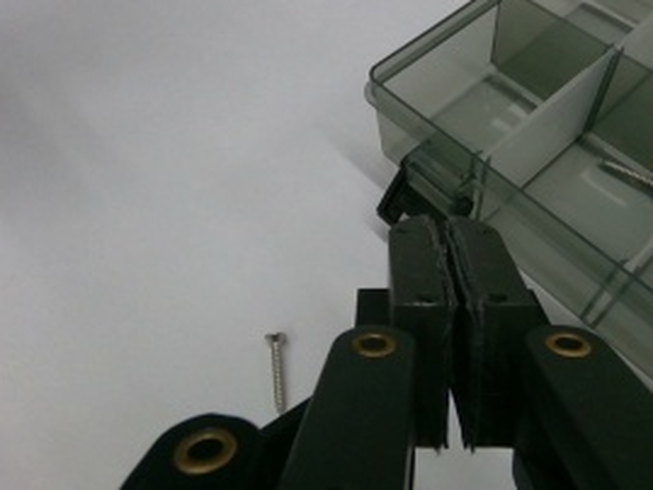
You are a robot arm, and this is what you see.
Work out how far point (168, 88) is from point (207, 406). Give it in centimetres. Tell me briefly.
From point (168, 88) to point (207, 406) it is 14 centimetres.

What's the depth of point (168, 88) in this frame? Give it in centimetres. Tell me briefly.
Point (168, 88) lies at roughly 24 centimetres from the camera.

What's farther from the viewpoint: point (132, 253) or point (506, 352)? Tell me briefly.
Depth comparison of point (132, 253) and point (506, 352): the farther is point (132, 253).

